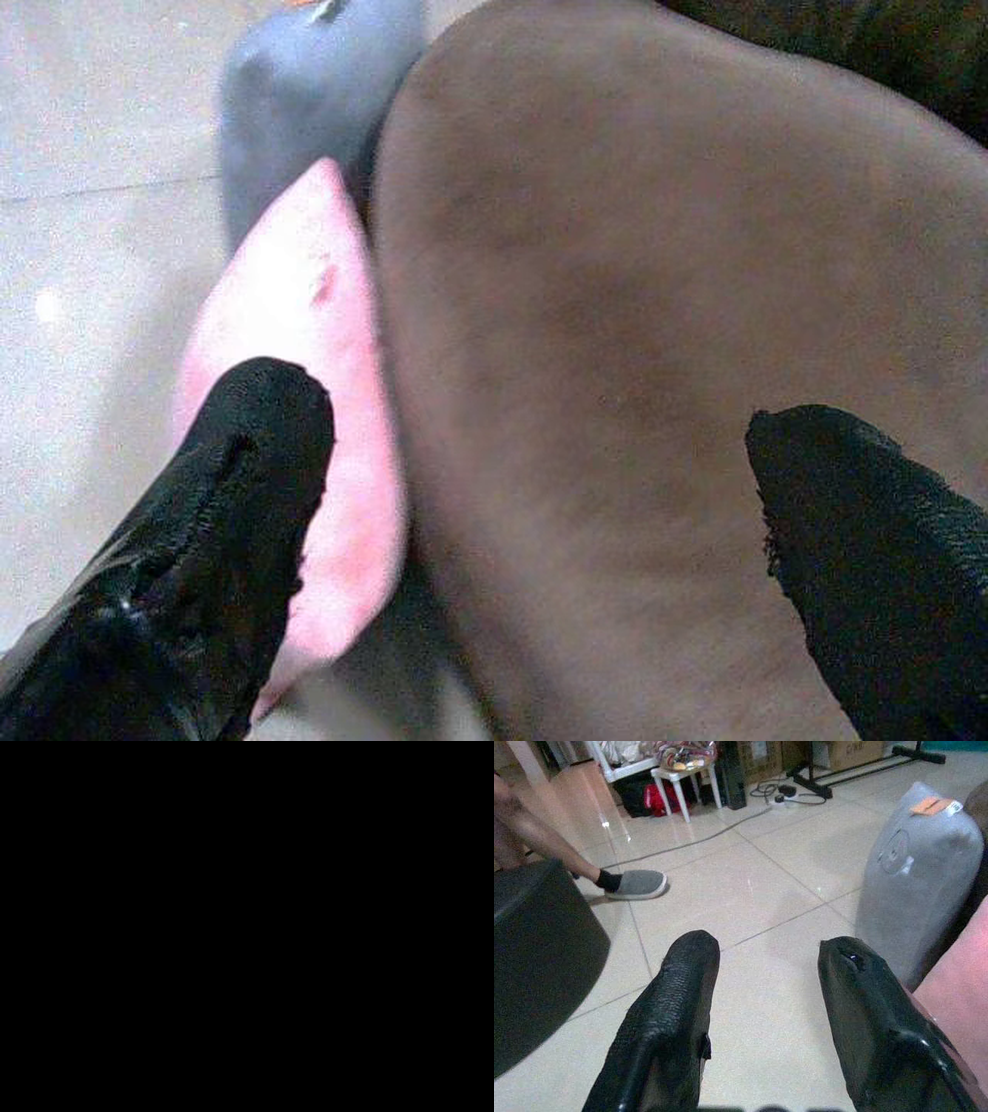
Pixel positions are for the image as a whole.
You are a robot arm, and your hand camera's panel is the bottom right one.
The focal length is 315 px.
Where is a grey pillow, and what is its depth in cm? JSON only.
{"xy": [923, 876], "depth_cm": 49.3}
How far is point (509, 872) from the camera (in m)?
0.832
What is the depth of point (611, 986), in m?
0.905
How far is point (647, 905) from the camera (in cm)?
116.5
